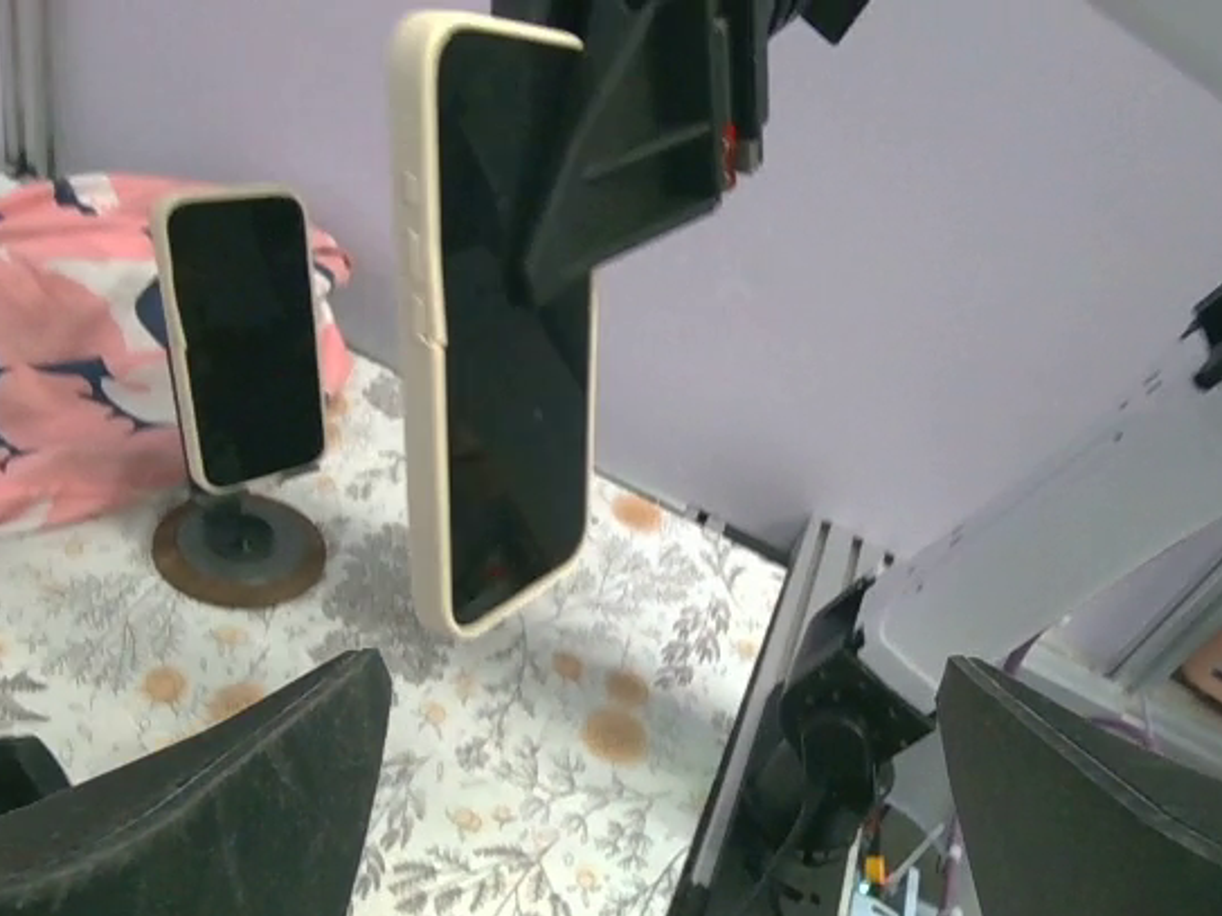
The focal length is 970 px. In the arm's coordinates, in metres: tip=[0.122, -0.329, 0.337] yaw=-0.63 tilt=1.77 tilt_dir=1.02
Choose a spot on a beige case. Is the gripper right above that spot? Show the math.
Beige case: pixel (428, 428)
Going straight down, the gripper lands: below the picture
Error right in the picture ≈ -0.050 m
Error up in the picture ≈ 0.094 m
Picture right, in the arm's axes = (cos(yaw), sin(yaw)) = (cos(-0.63), sin(-0.63)) = (0.808, -0.589)
Picture up, in the arm's axes = (-sin(yaw), cos(yaw)) = (0.589, 0.808)
Move = error right × picture right + error up × picture up = -0.050 × (0.808, -0.589) + 0.094 × (0.589, 0.808) = (0.015, 0.105) m
New position = tip + move = (0.122, -0.329) + (0.015, 0.105) = (0.137, -0.224) m
Length of the move = √(0.015² + 0.105²) = 0.106 m
Lined up (within 0.02 m)? 0.106 ≥ 0.02, so no
